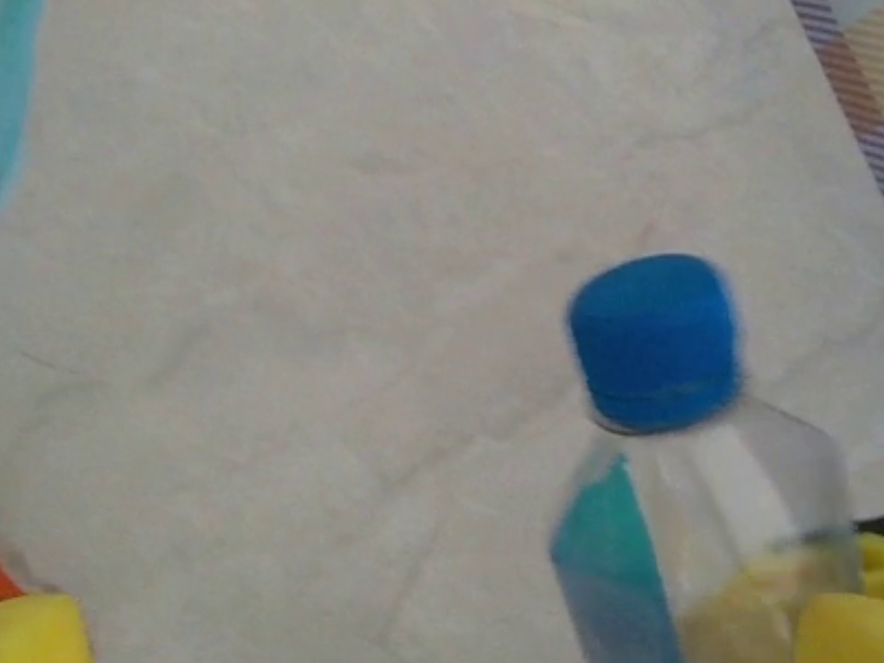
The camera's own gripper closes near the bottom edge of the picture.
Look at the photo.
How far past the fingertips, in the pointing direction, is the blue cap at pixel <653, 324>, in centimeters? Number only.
6.7

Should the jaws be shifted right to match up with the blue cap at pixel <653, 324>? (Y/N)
Y

